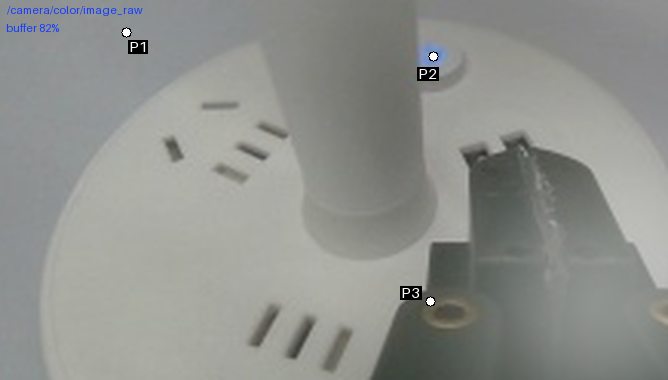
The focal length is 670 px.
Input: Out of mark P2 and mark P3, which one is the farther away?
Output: mark P2
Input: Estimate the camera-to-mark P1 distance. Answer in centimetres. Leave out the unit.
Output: 22.0
